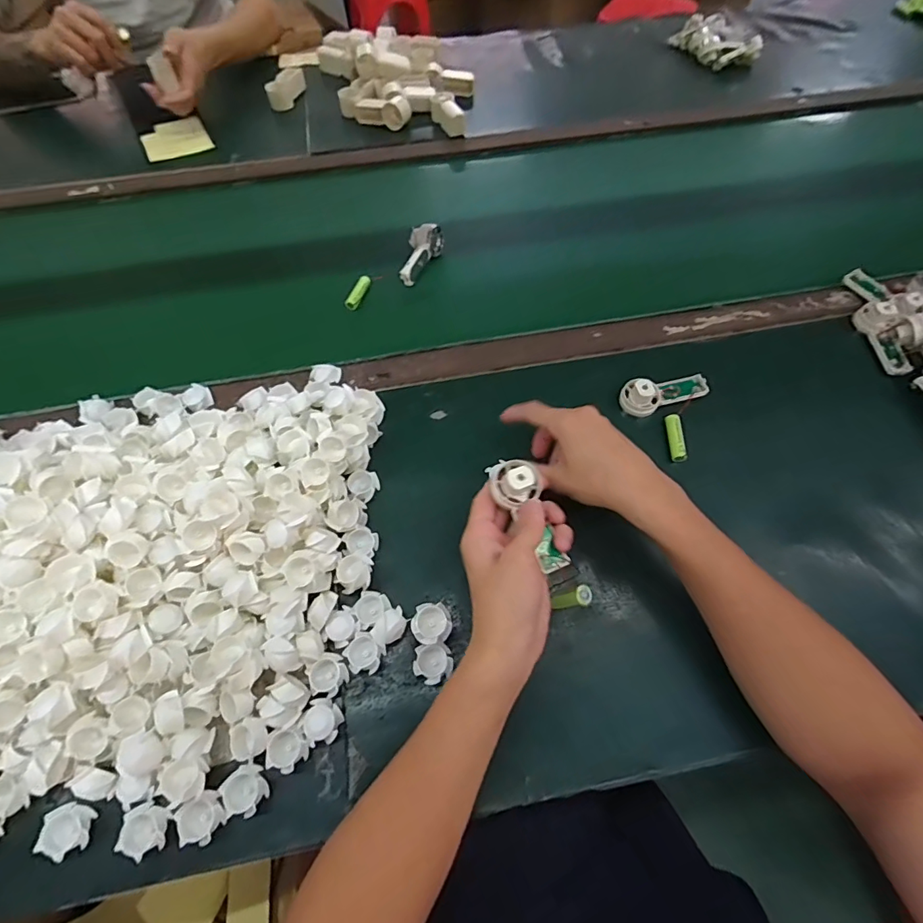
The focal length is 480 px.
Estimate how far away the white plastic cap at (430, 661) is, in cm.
39.5
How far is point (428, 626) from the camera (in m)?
0.392
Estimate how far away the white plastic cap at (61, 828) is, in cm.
34.4
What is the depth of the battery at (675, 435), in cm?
48.4
